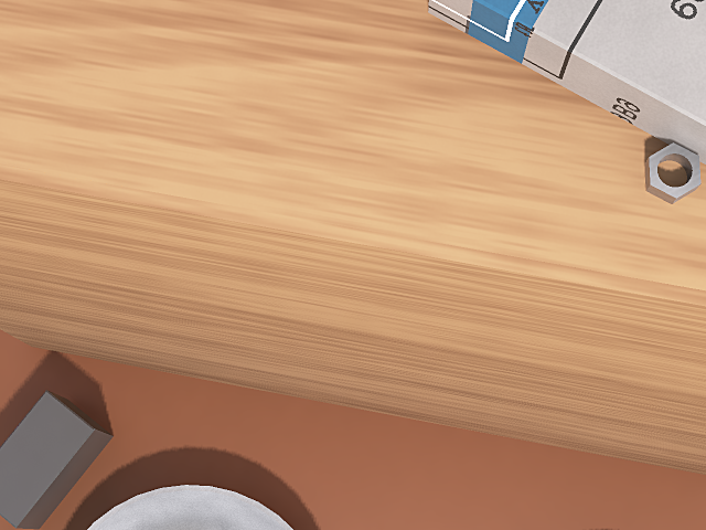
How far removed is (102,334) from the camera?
0.702 metres

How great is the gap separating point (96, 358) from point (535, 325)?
17.88 inches

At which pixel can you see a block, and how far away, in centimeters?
(40, 462), 78.0 centimeters

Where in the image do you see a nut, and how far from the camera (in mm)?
[683, 160], 367 mm

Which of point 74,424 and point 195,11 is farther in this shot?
point 74,424

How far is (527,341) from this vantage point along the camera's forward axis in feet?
1.552

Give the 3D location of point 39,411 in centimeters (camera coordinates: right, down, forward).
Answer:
(-17.6, 8.2, 78.6)

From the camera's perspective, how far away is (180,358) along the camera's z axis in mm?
745

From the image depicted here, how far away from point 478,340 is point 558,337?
1.76 inches

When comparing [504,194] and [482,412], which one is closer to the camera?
[504,194]

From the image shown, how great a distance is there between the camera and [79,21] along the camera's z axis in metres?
0.384

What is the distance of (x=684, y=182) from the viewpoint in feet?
1.214

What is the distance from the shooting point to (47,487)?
2.552ft

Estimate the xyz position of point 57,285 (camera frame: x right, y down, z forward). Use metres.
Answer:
(-0.117, 0.008, 0.558)

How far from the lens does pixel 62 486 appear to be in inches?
31.69

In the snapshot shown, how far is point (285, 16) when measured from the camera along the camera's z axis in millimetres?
382

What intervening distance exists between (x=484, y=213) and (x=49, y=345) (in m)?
0.496

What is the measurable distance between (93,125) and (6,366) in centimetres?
49.8

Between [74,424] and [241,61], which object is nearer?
[241,61]
